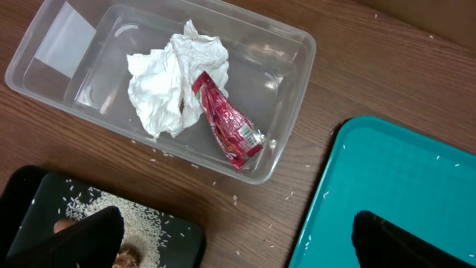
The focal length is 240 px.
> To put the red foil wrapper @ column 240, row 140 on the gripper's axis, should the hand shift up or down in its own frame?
down
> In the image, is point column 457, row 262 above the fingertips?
no
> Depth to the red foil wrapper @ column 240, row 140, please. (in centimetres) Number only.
34.3
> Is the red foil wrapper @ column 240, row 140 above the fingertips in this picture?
yes
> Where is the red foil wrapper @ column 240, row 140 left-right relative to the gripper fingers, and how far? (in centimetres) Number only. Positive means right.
0.2
